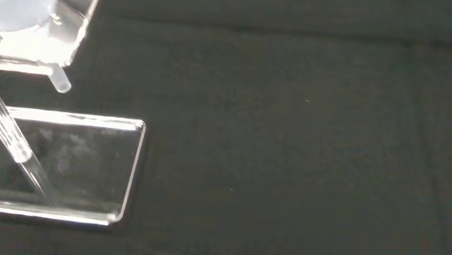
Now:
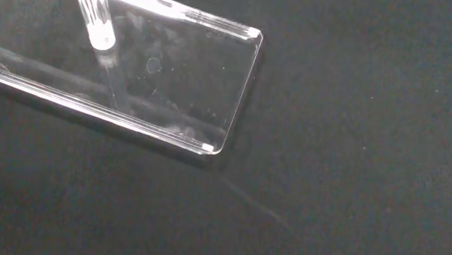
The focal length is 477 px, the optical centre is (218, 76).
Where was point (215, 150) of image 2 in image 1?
[117, 218]
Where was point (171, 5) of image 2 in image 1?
[70, 117]
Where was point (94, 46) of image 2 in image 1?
[16, 161]
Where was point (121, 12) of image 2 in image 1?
[35, 130]
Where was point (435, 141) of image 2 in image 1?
[283, 172]
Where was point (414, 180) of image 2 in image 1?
[270, 205]
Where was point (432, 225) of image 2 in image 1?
[287, 235]
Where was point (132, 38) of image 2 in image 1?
[46, 148]
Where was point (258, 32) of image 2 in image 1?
[141, 122]
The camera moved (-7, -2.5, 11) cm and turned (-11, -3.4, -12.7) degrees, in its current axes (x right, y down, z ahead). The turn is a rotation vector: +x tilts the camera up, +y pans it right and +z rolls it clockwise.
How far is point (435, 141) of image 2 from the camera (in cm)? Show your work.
In image 1: (283, 172)
Lens distortion: small
Without the rotation = (283, 172) rotated by (11, 3.4, 12.7) degrees = (298, 95)
Shift in x = 298 - 435 = -137 px
Pixels from centre = 298 - 218 = 80 px
Depth = (focal length * move right - pixels from centre * move ahead) / shift = (477 * (-7) - 80 * 11) / (-137) = (-3339 - 880) / (-137) = -4219 / (-137) = 30.8 cm
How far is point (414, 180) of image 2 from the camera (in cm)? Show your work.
In image 1: (270, 205)
Lens distortion: small
Without the rotation = (270, 205) rotated by (11, 3.4, 12.7) degrees = (277, 123)
Shift in x = 277 - 414 = -137 px
Pixels from centre = 277 - 218 = 59 px
Depth = (focal length * move right - pixels from centre * move ahead) / shift = (477 * (-7) - 59 * 11) / (-137) = (-3339 - 649) / (-137) = -3988 / (-137) = 29.1 cm
